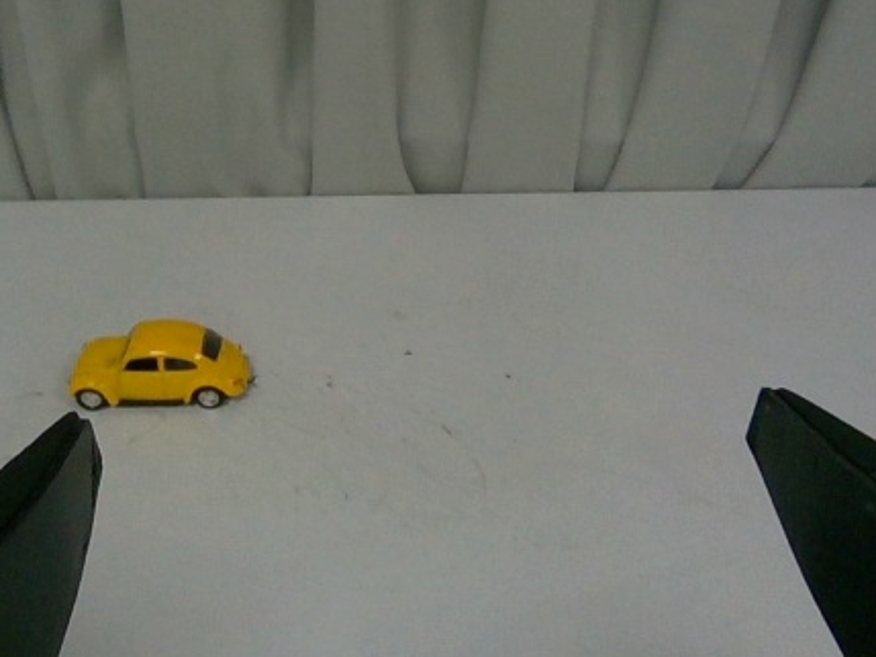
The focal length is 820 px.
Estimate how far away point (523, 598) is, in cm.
37.2
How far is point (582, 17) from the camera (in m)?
0.586
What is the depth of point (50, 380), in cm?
50.3
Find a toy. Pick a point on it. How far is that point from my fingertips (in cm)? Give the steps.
Where the fingertips would meet: pixel (387, 418), depth ≈ 10.0 cm
Toy: pixel (166, 360), depth ≈ 43.9 cm
Ahead = object depth − fingertip depth = 43.9 − 10.0 = 33.9 cm
Right of the fingertips ≈ -9.2 cm
Down from the fingertips ≈ 4.4 cm
Straight-line distance = √(ahead² + right² + down²) = √(33.9² + (-9.2)² + 4.4²) = 35.4 cm
